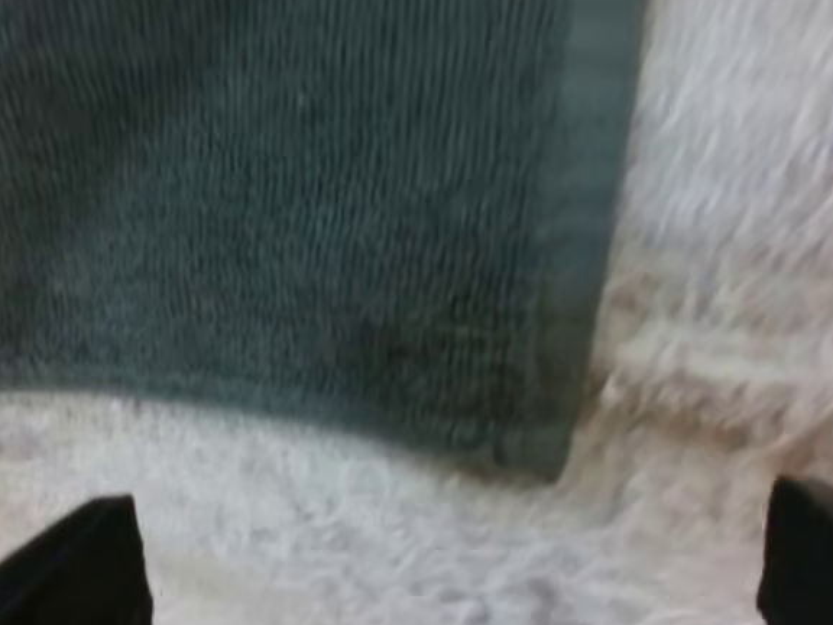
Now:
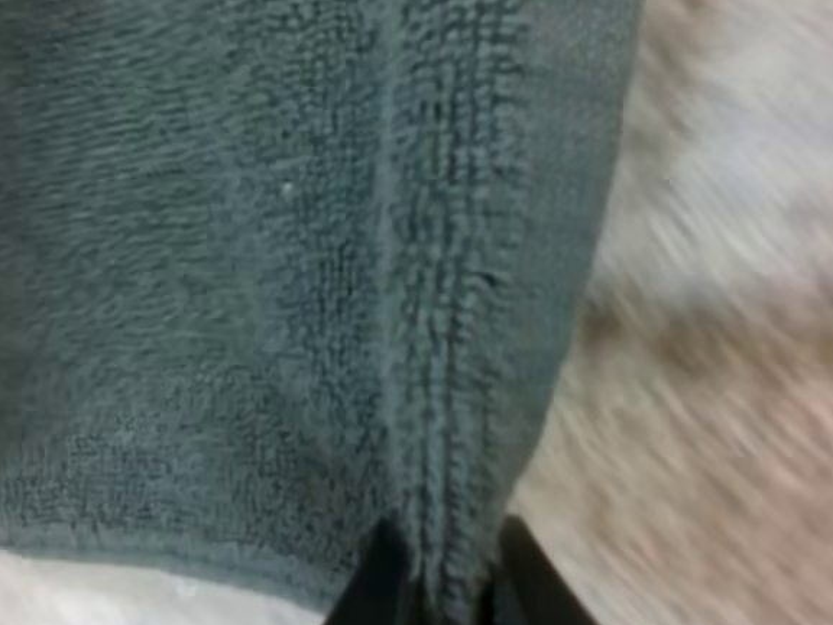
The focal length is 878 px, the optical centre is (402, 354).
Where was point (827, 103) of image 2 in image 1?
out of view
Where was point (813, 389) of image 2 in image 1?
out of view
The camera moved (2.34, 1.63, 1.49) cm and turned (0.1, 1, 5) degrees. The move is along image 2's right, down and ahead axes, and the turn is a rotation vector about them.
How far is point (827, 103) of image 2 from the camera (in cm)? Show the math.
Same point in image 1: out of view, so can't triangulate
Estimated depth: about 11.9 cm
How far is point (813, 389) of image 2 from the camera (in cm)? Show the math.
Same point in image 1: out of view, so can't triangulate
Estimated depth: about 13.0 cm
